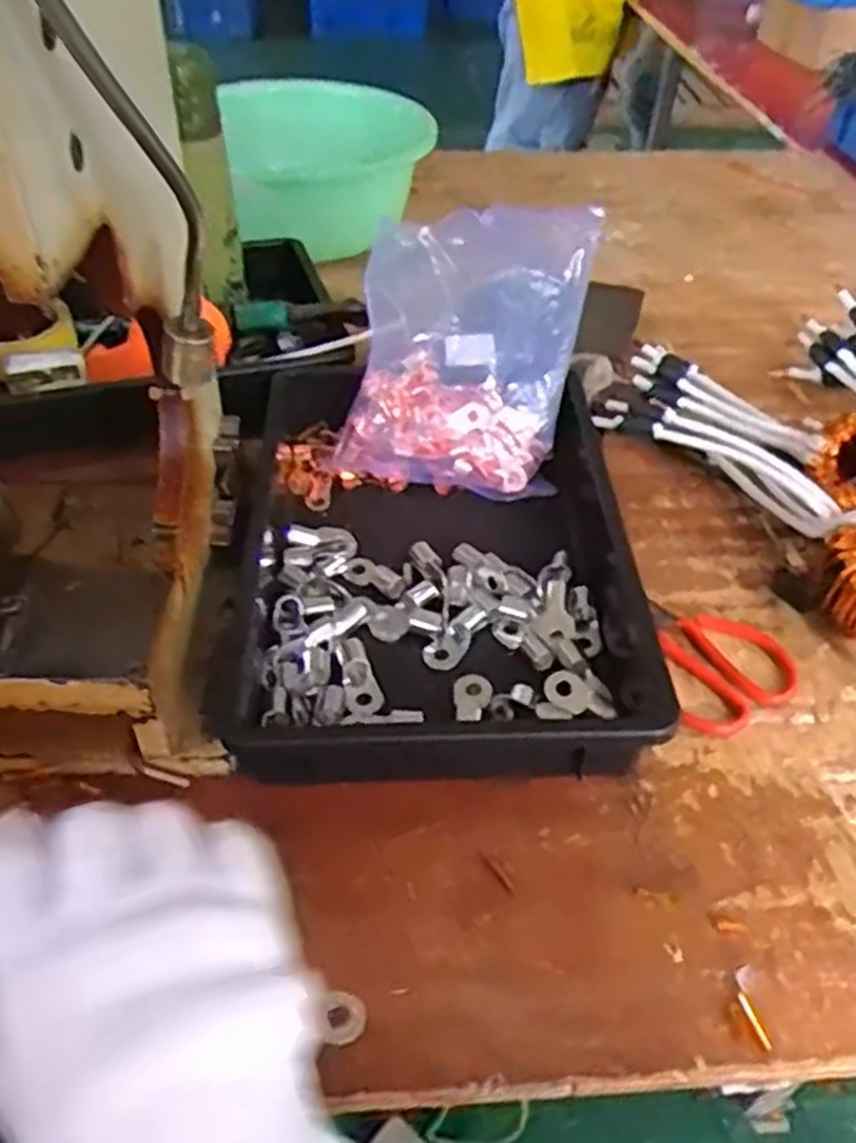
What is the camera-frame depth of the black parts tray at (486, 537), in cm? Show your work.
Opposite edges: (225, 705), (678, 705)
Physical span across the view ≈ 30.9 cm
Apparent span = 678 - 225 = 453 px
Focal length ≈ 890 px
Depth = focal length × physical span / apparent span = 890 × 30.9 / 453 = 60.7 cm
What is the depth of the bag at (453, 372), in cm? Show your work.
Opposite edges: (495, 207), (447, 489)
Physical span across the view ≈ 22.3 cm
Apparent span = √((495 - 447)² + (489 - 207)²) = 286 px
Depth = focal length × physical span / apparent span = 890 × 22.3 / 286 = 69.4 cm
